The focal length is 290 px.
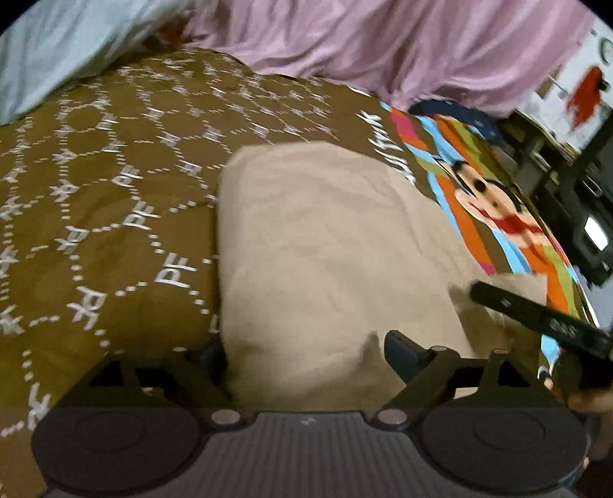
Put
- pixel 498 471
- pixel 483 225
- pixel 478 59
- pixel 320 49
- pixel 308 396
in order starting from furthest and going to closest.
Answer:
pixel 478 59
pixel 320 49
pixel 483 225
pixel 308 396
pixel 498 471

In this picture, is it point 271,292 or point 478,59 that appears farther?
point 478,59

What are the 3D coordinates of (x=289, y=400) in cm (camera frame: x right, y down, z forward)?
(-0.9, 5.9, 11.5)

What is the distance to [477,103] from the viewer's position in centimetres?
105.4

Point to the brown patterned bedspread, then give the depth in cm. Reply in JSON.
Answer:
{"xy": [96, 192], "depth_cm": 21.1}

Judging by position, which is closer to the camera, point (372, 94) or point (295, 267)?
point (295, 267)

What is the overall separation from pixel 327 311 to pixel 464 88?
1.385 meters

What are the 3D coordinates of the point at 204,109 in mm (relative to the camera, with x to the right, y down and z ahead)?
(-166, -246, 376)

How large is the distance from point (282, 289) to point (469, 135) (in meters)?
0.976

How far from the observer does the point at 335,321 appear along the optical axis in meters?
0.141

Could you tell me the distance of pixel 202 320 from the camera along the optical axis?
18.4 cm

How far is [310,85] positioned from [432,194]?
1.418ft

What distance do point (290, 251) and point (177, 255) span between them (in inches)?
4.13

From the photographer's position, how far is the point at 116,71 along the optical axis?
38.5cm

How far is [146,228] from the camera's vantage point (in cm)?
21.2

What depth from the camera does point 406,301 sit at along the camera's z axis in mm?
169

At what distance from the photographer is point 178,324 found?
17.4 cm

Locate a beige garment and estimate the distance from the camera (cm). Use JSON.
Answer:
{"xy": [326, 238], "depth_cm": 17.5}

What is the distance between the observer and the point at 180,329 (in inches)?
6.80
